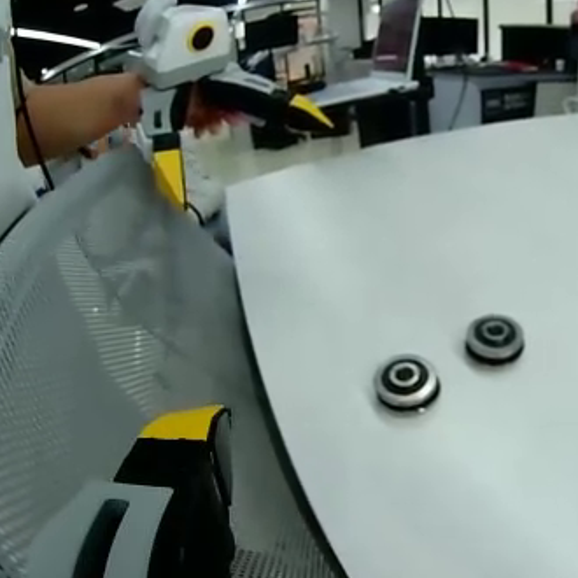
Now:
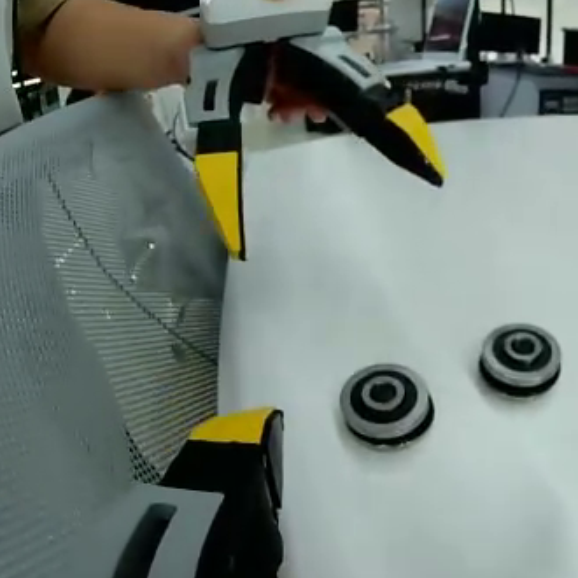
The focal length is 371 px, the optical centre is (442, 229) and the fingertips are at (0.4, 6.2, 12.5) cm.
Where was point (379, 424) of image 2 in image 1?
[403, 396]
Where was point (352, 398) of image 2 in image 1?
[383, 380]
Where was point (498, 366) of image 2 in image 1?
[479, 346]
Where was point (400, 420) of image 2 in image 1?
[418, 391]
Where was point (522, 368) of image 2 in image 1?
[497, 345]
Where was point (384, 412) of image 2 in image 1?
[407, 387]
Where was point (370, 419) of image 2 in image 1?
[397, 392]
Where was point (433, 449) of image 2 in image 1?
[443, 408]
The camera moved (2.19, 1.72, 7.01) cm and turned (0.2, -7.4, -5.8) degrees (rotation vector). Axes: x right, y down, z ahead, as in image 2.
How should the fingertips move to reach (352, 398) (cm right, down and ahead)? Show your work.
Match in image 1: (383, 380)
Lens distortion: significant, but it mostly cancels in the depth
With the camera's turn undone = (383, 380) rotated by (-0.2, 7.4, 5.8) degrees = (417, 375)
Disparity in x = 417 - 352 = 65 px
Pixels from centre = 417 - 442 = -25 px
Depth = (focal length * move right - pixels from centre * move ahead) / disparity = (371 * 2.19 - (-25) * 7.01) / 65 = (812.49 - (-175.25)) / 65 = 987.74 / 65 = 15.2 cm
Right of the camera ≈ -4.1 cm
Down from the camera ≈ 7.6 cm
Offset = (right, down, depth) - fingertips = (-4.1, 7.6, 15.2) - (0.4, 6.2, 12.5) = (-4.5, 1.4, 2.7) cm
Would closing now pinch that exact spot? no
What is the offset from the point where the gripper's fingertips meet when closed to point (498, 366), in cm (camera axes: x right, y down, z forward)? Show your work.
Match in image 1: (479, 346)
Lens distortion: small
With the camera's turn undone = (479, 346) rotated by (-0.2, 7.4, 5.8) degrees = (516, 355)
Disparity in x = 516 - 498 = 18 px
Pixels from centre = 516 - 442 = 74 px
Depth = (focal length * move right - pixels from centre * move ahead) / disparity = (371 * 2.19 - 74 * 7.01) / 18 = (812.49 - 518.74) / 18 = 293.75 / 18 = 16.3 cm
Right of the camera ≈ 2.6 cm
Down from the camera ≈ 6.4 cm
Offset = (right, down, depth) - fingertips = (2.6, 6.4, 16.3) - (0.4, 6.2, 12.5) = (2.2, 0.2, 3.8) cm
Would closing now pinch that exact spot? no
